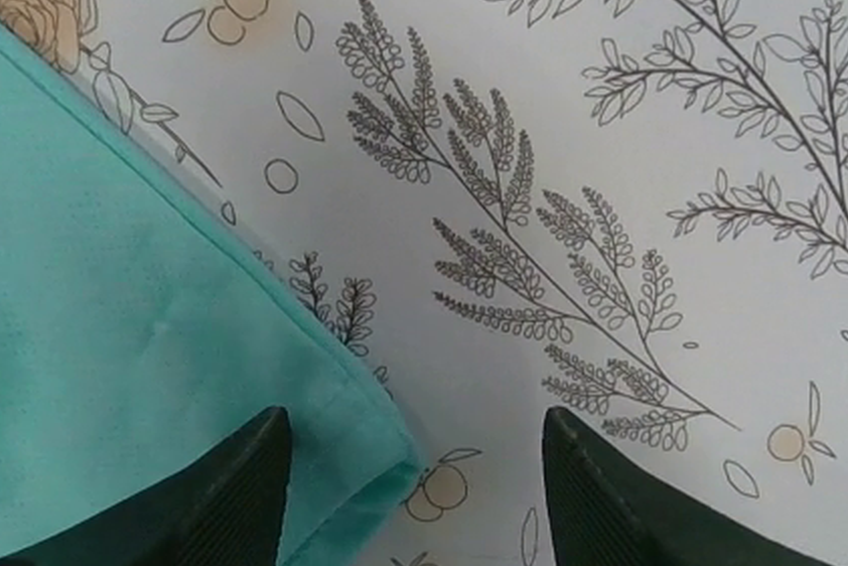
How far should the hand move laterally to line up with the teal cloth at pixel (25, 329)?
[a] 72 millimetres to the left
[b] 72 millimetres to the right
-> [a] 72 millimetres to the left
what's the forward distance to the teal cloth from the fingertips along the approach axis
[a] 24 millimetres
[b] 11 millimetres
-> [b] 11 millimetres
